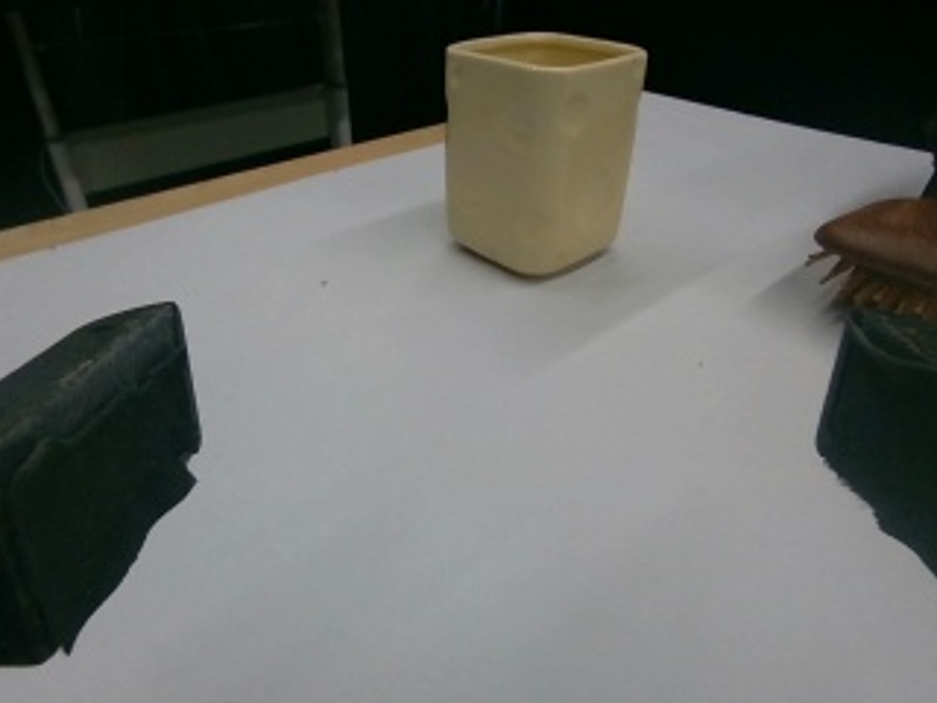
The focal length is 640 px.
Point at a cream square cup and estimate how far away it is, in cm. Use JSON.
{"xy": [543, 89], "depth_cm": 28.6}
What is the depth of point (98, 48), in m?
1.52
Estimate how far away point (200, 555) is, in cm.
20.0
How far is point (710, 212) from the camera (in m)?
0.43
